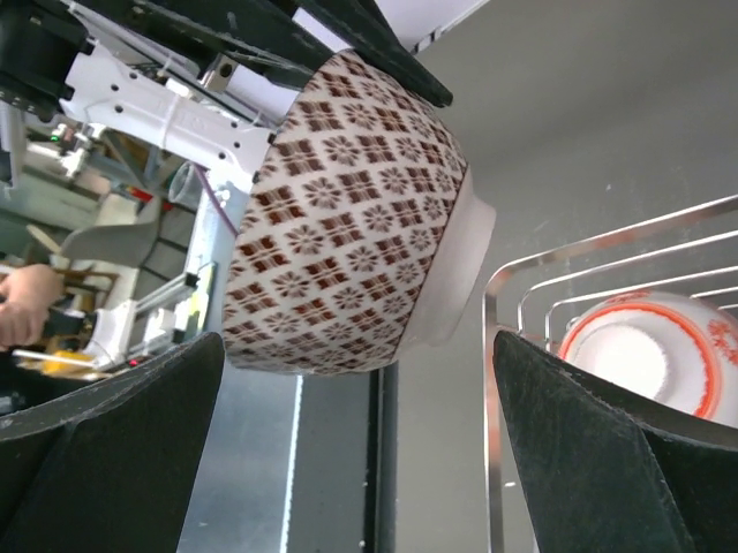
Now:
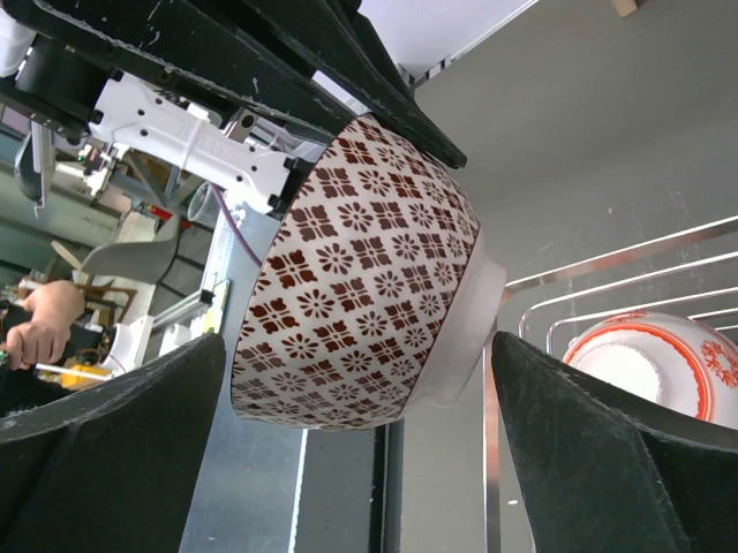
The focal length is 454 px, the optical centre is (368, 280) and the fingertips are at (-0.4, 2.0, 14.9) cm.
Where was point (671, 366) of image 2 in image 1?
[678, 347]
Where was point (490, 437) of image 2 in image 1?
[491, 418]
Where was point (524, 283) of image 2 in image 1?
[522, 264]
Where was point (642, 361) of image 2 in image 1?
[649, 342]
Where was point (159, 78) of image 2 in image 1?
[129, 19]
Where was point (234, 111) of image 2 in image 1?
[212, 58]
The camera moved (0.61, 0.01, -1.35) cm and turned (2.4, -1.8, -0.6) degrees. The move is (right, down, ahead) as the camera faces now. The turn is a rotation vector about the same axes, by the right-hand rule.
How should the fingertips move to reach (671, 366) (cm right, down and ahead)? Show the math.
Same point in image 1: (678, 347)
Lens distortion: small
With the camera's turn undone = (678, 347) rotated by (-2.4, 1.8, 0.6) degrees = (701, 372)
Shift in x = 701 - 671 = 30 px
Pixels from centre = 701 - 368 = 333 px
Depth = (focal length × move right - pixels from centre × move ahead) / shift = (454 × 0.61 - 333 × (-1.35)) / 30 = (276.94 - (-449.55)) / 30 = 726.49 / 30 = 24.2 cm
Right of the camera ≈ 16.4 cm
Down from the camera ≈ 4.7 cm
From the fingertips = (right, down, depth) - fingertips = (16.4, 4.7, 24.2) - (-0.4, 2.0, 14.9) = (16.8, 2.7, 9.3) cm
If I closed now, would that point be between the fingertips? no
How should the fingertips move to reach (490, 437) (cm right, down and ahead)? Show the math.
Same point in image 1: (491, 418)
Lens distortion: small
With the camera's turn undone = (491, 418) rotated by (-2.4, 1.8, 0.6) degrees = (507, 442)
Shift in x = 507 - 490 = 17 px
Pixels from centre = 507 - 368 = 139 px
Depth = (focal length × move right - pixels from centre × move ahead) / shift = (454 × 0.61 - 139 × (-1.35)) / 17 = (276.94 - (-187.65)) / 17 = 464.59 / 17 = 27.3 cm
Right of the camera = (x - centre x) × depth / focal length = (490 - 368) × 27.3 / 454 = 7.3 cm
Down from the camera = (y - centre y) × depth / focal length = (437 - 280) × 27.3 / 454 = 9.4 cm
From the fingertips = (right, down, depth) - fingertips = (7.3, 9.4, 27.3) - (-0.4, 2.0, 14.9) = (7.7, 7.4, 12.4) cm
If I closed now, would that point be between the fingertips? no
